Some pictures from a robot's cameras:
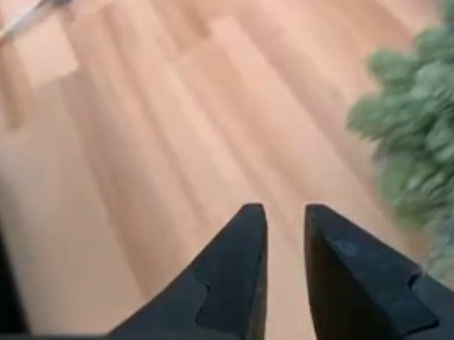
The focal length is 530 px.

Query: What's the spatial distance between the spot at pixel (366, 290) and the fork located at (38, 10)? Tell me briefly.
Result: Around 17.0 inches, point to point.
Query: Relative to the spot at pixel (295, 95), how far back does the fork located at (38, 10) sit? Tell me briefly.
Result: The gap is 3.1 inches.
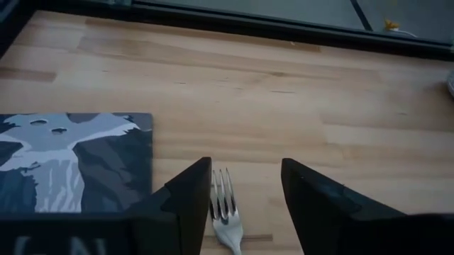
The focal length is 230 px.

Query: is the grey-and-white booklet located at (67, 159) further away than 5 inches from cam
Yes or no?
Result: Yes
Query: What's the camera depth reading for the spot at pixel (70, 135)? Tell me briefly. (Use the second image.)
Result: Maybe 7.0 inches.
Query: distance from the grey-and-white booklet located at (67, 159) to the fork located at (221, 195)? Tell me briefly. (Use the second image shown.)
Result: Around 4.7 inches.
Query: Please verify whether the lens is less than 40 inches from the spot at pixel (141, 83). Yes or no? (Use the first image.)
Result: Yes
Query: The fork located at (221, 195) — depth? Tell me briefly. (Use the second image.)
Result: I'd estimate 7.2 inches.
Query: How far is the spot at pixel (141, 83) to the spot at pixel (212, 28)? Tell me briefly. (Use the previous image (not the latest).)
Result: That's roughly 2.7 inches.
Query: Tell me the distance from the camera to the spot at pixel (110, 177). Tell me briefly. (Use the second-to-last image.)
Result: Estimated at 13.9 inches.
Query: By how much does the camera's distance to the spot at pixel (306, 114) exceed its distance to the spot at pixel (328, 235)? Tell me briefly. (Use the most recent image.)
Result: The spot at pixel (306, 114) is farther by 7.0 inches.
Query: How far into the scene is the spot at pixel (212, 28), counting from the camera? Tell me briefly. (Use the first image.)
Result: The camera is 15.6 inches from the spot at pixel (212, 28).
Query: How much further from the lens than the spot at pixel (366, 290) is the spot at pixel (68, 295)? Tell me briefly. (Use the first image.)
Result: by 10.0 inches
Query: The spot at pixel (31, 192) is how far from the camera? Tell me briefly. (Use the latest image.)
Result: I'd say 6.1 inches.
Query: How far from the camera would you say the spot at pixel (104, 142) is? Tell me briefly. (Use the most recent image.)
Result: Estimated at 7.1 inches.
